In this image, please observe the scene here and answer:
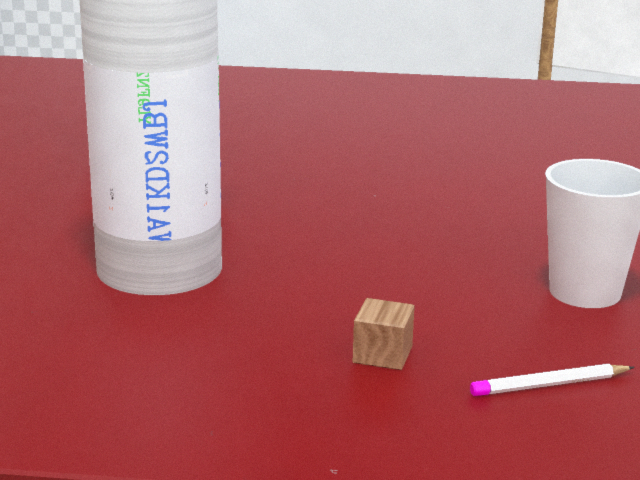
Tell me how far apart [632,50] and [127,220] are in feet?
6.135

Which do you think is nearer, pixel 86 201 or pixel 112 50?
pixel 112 50

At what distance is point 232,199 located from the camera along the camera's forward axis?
987 mm

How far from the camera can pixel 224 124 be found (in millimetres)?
1155

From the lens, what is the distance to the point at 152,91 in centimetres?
77.2

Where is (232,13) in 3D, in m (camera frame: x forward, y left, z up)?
(4.031, 0.287, 0.742)

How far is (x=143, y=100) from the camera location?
2.538 feet

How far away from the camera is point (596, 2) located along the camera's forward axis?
2475 mm

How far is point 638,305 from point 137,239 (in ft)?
1.110

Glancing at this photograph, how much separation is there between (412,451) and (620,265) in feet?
0.754

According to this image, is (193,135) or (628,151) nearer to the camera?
(193,135)

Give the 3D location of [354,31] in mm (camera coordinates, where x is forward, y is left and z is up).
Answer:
(3868, -108, 655)

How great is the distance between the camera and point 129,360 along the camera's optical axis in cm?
75.0

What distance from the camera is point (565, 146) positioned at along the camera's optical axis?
111.6 centimetres

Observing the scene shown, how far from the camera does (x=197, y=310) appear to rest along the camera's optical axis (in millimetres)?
811

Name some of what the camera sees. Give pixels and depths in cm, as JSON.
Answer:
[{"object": "block", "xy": [383, 333], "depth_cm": 73.6}, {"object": "cup", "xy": [591, 229], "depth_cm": 79.3}]

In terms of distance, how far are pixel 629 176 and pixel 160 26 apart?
0.328 meters

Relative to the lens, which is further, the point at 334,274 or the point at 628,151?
the point at 628,151
